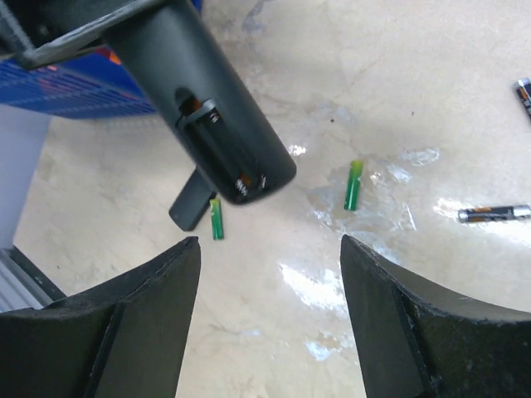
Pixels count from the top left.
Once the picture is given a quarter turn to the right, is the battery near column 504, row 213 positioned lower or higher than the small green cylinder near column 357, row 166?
lower
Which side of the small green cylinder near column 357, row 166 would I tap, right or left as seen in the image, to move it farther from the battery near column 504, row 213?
right
